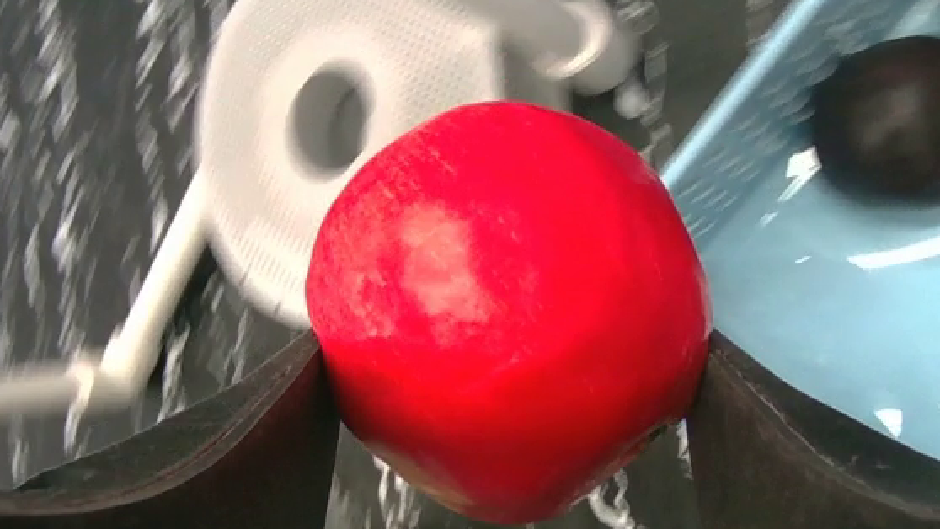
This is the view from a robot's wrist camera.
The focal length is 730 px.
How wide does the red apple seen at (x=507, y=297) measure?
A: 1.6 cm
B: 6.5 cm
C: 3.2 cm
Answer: B
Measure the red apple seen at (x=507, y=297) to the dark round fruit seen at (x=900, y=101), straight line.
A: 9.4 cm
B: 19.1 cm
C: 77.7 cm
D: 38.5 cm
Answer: B
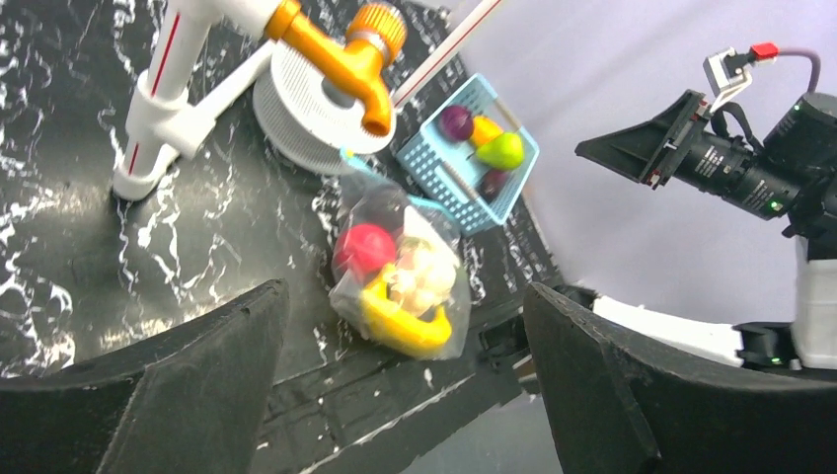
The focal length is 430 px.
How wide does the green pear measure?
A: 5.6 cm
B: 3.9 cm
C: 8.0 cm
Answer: C
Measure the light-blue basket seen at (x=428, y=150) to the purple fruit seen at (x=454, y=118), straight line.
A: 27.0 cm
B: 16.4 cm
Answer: B
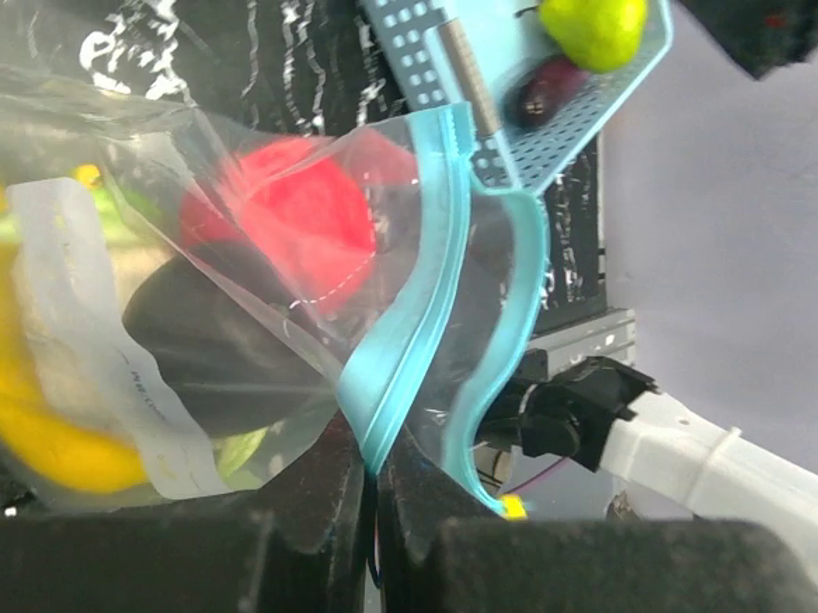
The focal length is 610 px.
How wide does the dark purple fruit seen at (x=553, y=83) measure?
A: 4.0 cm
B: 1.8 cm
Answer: A
